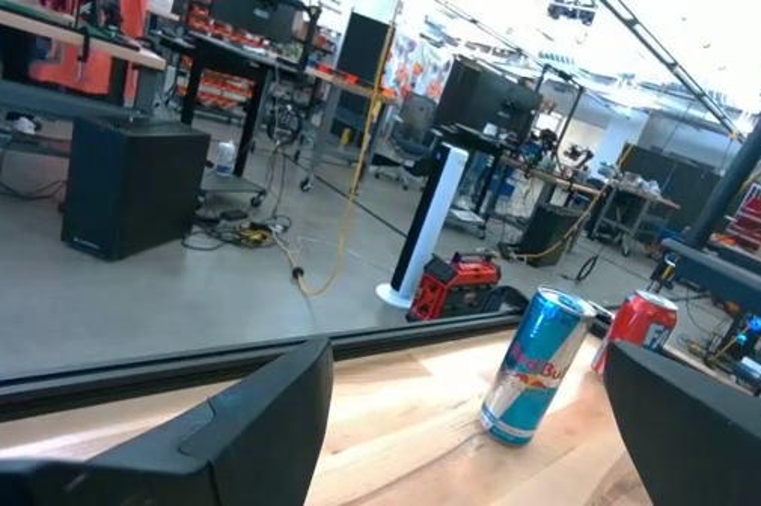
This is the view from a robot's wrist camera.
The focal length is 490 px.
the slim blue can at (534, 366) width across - 5.0 centimeters
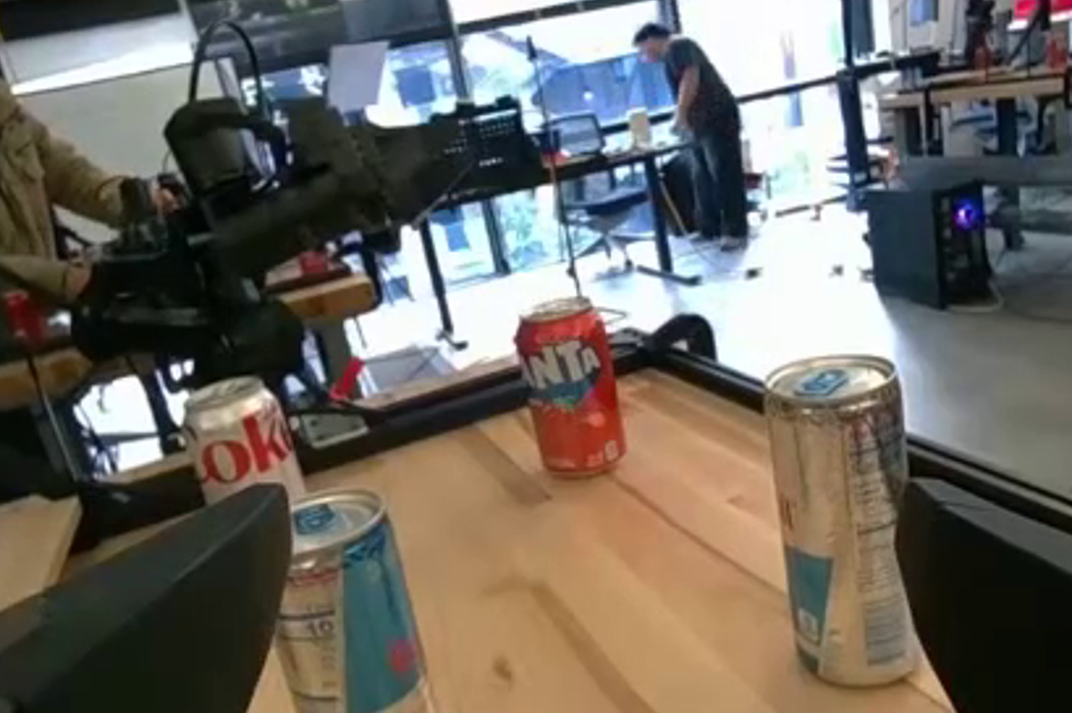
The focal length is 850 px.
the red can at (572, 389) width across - 6.4 centimeters
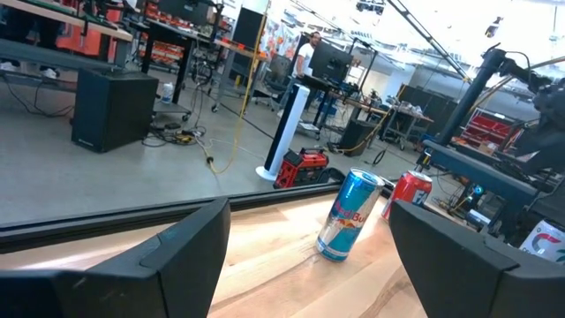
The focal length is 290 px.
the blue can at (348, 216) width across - 4.9 centimeters
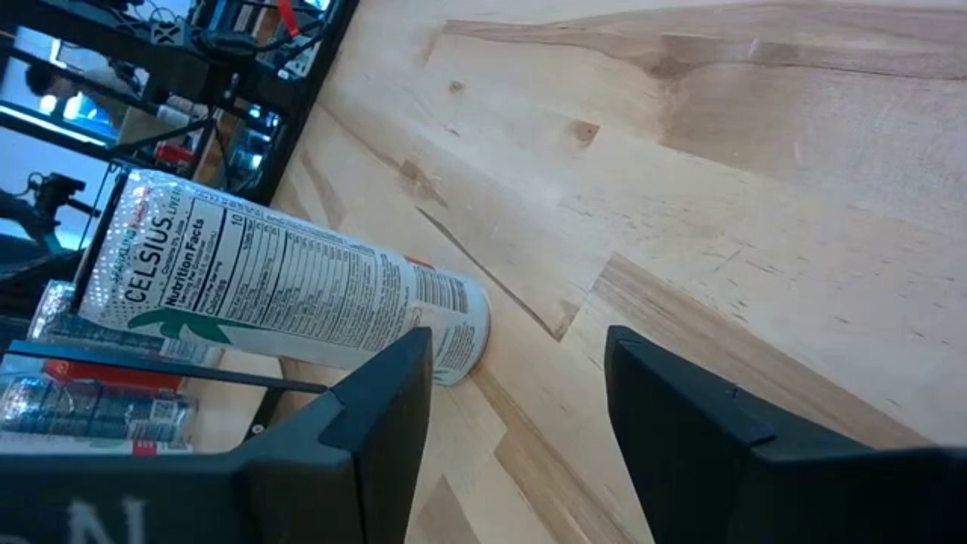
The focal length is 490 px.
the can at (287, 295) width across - 5.3 centimeters
